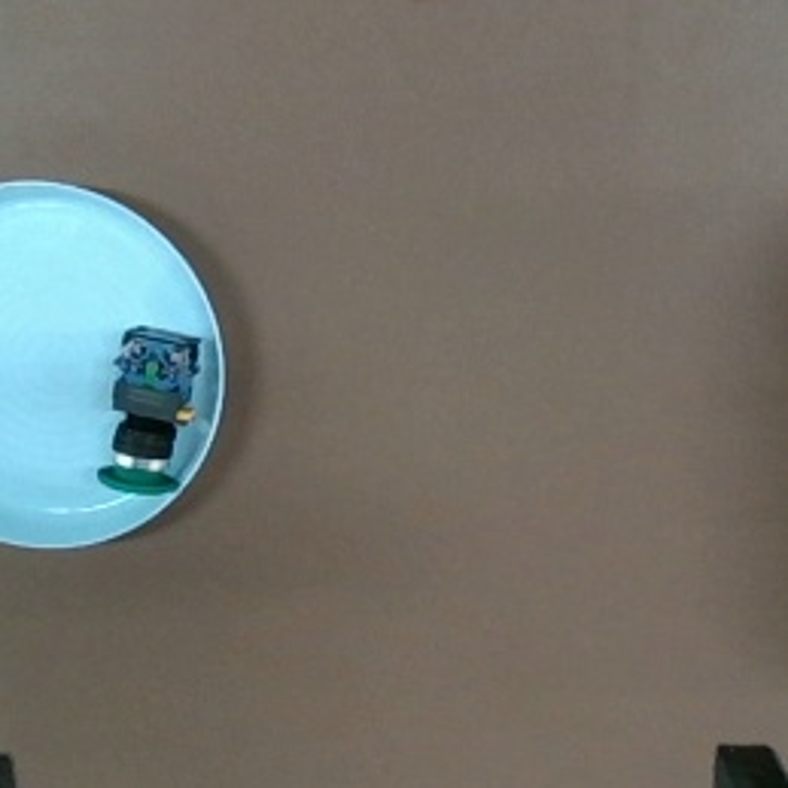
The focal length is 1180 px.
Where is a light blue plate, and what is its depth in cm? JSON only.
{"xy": [1, 305], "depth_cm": 59.8}
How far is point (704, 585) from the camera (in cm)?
60.2
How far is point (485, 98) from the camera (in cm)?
57.6
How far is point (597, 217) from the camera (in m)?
0.581
